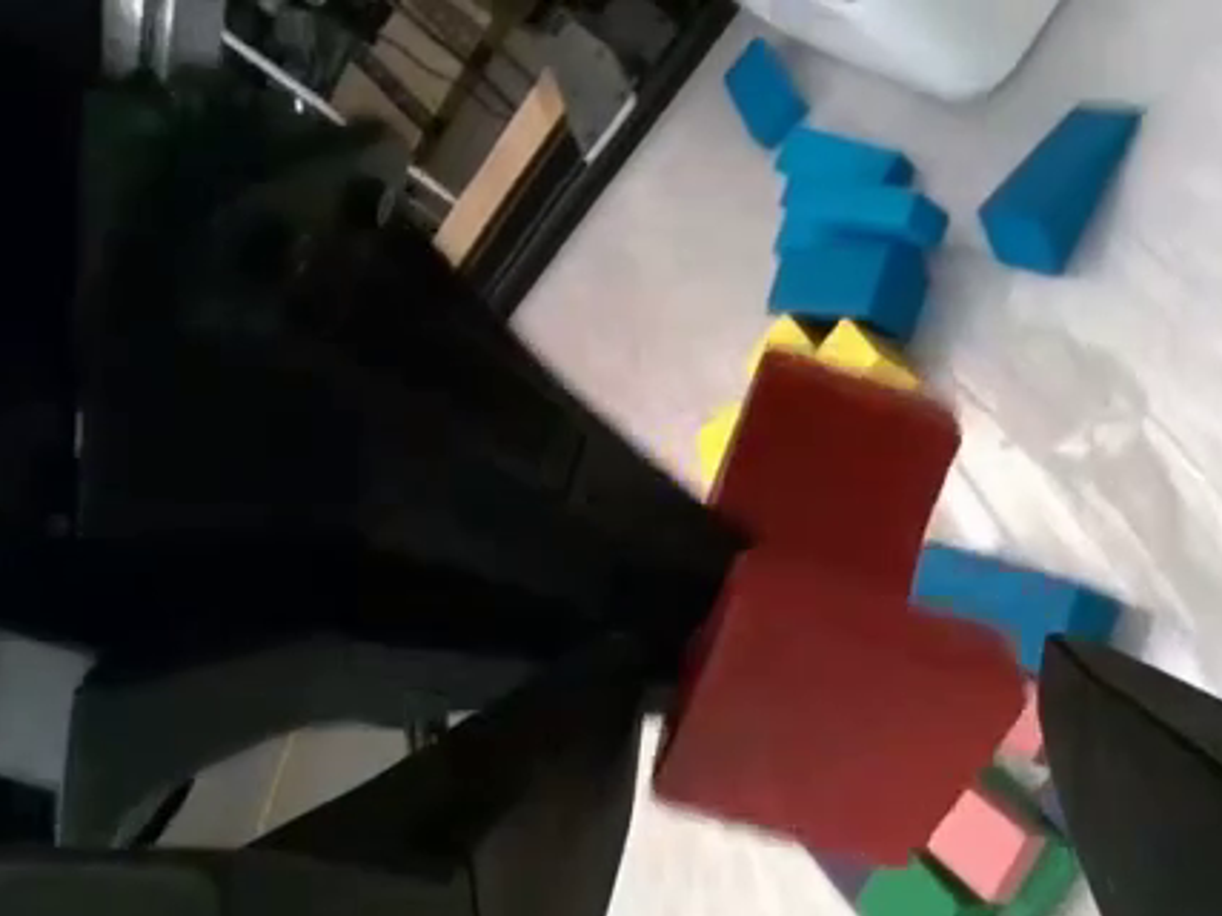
Judging by the image, how wide do you think the red block near <854, 691> is in cm? No need to be exact.
Roughly 3 centimetres.

The blue block near <1040, 210> — how wide is it in reality in cm? No need to be exact.
I'd put it at 3 centimetres.

Straight-line distance, the red block near <854, 691> to the blue block near <1040, 210> in cm? No need to be exact.
approx 29 centimetres

Sanity check: how long is the blue block near <1040, 210> really in cm? No need to be exact.
Estimated 6 centimetres.

Of the red block near <854, 691> and the blue block near <1040, 210>, which lies nearer to the camera?
The red block is closer.

